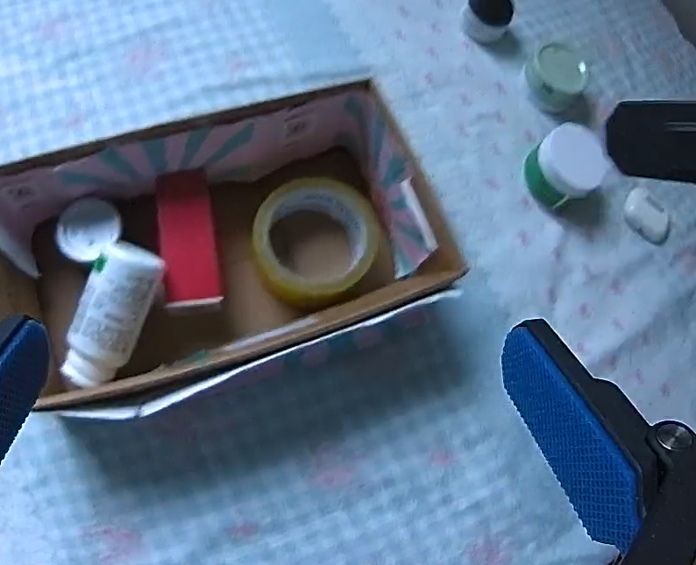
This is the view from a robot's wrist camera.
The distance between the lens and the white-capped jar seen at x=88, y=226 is 35.6 centimetres.
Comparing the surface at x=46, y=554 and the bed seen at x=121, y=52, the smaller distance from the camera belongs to the surface at x=46, y=554.
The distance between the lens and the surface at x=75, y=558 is 33.0 centimetres.
